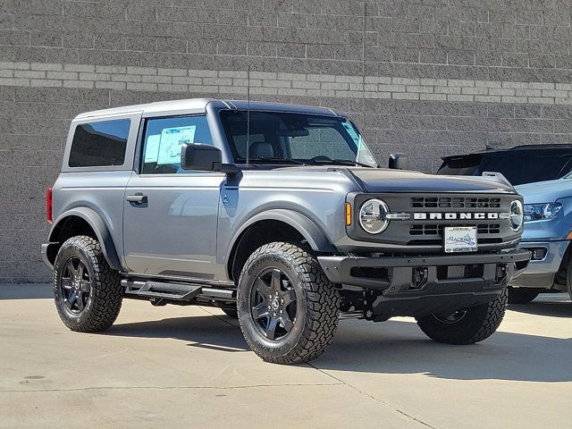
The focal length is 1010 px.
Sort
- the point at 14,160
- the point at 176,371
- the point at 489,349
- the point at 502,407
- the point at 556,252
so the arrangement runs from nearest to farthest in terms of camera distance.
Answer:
1. the point at 502,407
2. the point at 176,371
3. the point at 489,349
4. the point at 556,252
5. the point at 14,160

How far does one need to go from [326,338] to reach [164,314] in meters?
3.95

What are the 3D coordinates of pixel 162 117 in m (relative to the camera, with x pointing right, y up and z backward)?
(-1.04, 0.82, -8.50)

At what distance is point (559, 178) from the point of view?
1065cm

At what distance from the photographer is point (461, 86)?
14883 millimetres

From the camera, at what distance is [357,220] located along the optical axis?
6668 mm

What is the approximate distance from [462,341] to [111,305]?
2.95m

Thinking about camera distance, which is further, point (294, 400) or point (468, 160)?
point (468, 160)

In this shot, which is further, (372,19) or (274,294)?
(372,19)

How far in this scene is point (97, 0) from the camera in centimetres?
1372

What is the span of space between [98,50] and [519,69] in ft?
20.3

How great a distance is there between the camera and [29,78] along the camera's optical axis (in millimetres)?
13500

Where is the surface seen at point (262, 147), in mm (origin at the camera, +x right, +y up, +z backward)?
(-187, 526, -7980)

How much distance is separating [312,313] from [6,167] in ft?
25.7

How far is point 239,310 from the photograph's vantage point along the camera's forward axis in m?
7.28

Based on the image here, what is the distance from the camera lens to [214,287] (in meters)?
7.84

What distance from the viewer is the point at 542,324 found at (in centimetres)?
972

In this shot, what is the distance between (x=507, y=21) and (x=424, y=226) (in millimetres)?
8902

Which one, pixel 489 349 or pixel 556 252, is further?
pixel 556 252

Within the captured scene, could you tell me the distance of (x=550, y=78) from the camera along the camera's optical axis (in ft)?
49.9

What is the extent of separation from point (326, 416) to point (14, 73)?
935 centimetres

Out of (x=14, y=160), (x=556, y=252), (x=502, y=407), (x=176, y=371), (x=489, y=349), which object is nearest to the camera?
(x=502, y=407)

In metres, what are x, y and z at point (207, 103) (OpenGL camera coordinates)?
(-0.63, 0.89, -8.09)
